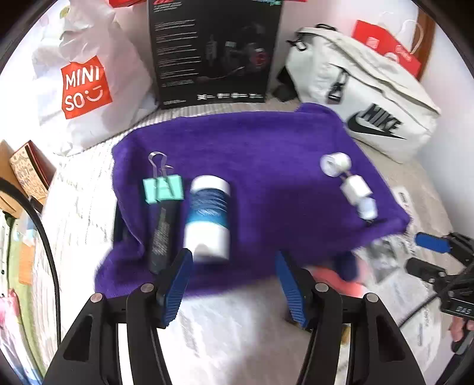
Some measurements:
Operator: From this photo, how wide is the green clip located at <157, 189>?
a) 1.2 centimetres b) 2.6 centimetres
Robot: b) 2.6 centimetres
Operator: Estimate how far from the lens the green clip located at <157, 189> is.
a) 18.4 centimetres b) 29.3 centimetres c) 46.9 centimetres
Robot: a) 18.4 centimetres
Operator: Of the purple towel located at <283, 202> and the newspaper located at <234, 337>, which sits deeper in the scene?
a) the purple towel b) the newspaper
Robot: a) the purple towel
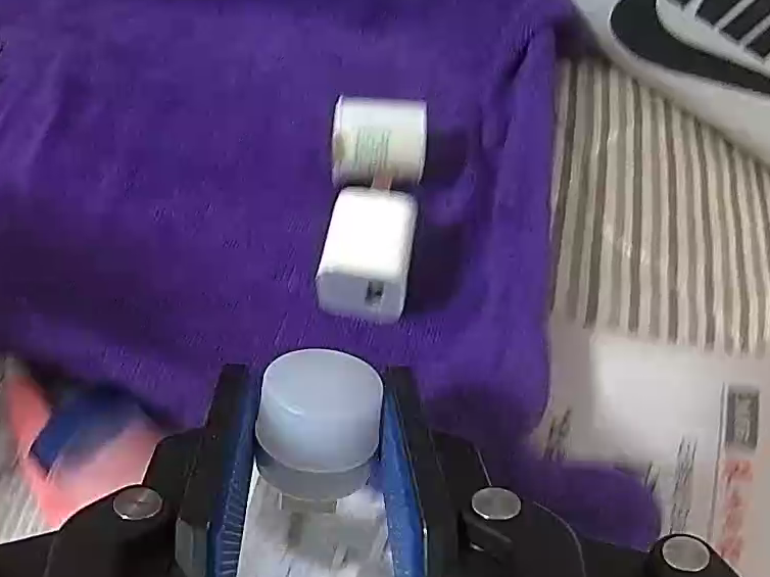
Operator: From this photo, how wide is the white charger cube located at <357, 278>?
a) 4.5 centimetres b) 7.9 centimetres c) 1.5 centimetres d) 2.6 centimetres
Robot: d) 2.6 centimetres
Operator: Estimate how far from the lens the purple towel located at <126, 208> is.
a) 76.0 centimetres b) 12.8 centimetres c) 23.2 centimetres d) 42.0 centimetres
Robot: c) 23.2 centimetres
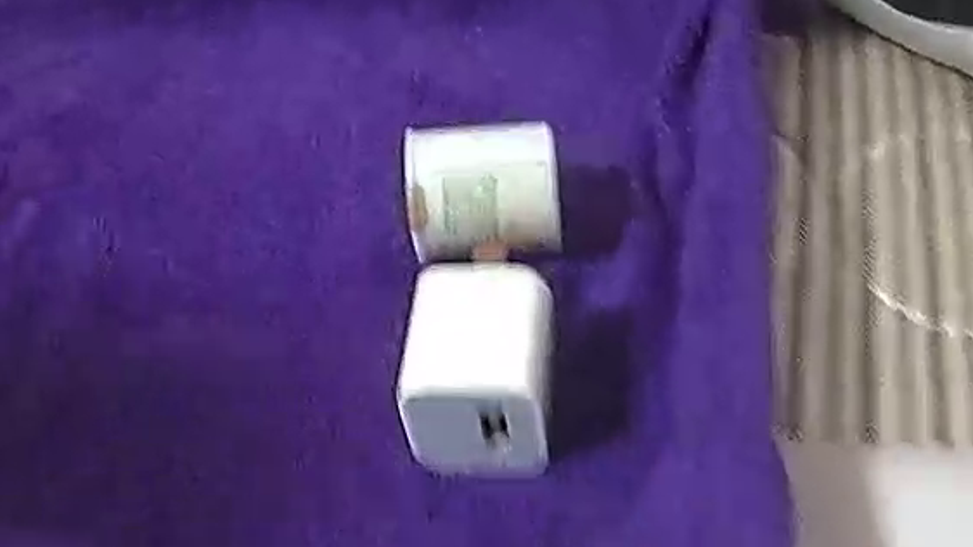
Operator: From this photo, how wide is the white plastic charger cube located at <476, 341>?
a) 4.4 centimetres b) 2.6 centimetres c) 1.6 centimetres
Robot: b) 2.6 centimetres
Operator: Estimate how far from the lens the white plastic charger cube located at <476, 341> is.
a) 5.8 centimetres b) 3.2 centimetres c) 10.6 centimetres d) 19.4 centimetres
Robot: d) 19.4 centimetres
